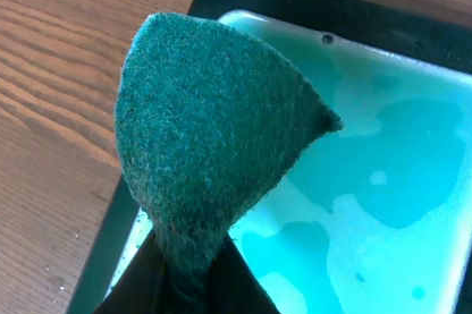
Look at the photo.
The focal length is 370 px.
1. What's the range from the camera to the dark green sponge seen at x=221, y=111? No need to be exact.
8cm
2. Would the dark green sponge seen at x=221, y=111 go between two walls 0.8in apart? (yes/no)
No
